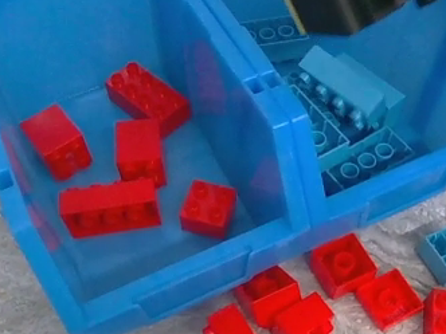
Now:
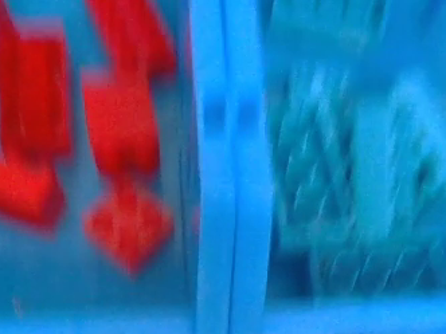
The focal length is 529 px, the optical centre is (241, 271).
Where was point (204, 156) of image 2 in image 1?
[260, 106]
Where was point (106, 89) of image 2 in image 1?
[160, 130]
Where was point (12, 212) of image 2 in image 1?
[133, 224]
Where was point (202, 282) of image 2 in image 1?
[283, 179]
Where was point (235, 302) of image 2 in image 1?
[305, 188]
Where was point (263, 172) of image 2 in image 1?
[293, 103]
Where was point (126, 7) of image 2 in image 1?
[145, 85]
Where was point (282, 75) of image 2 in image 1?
hidden
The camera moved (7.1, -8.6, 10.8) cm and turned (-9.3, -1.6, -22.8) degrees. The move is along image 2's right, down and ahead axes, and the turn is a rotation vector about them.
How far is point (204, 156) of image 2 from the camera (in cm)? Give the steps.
In image 1: (260, 106)
Lens distortion: small
Without the rotation = (260, 106) rotated by (9.3, 1.6, 22.8) degrees = (361, 33)
Shift in x = 361 − 204 = 157 px
Pixels from centre = 361 − 241 = 120 px
Depth = (focal length × move right − pixels from centre × move ahead) ÷ shift = (529 × 7.1 − 120 × 10.8) ÷ 157 = (3755.9 − 1296) ÷ 157 = 2459.9 ÷ 157 = 15.7 cm
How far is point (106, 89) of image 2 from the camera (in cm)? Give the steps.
In image 1: (160, 130)
Lens distortion: small
Without the rotation = (160, 130) rotated by (9.3, 1.6, 22.8) degrees = (252, 16)
Shift in x = 252 − 106 = 146 px
Pixels from centre = 252 − 241 = 11 px
Depth = (focal length × move right − pixels from centre × move ahead) ÷ shift = (529 × 7.1 − 11 × 10.8) ÷ 146 = (3755.9 − 118.8) ÷ 146 = 3637.1 ÷ 146 = 24.9 cm
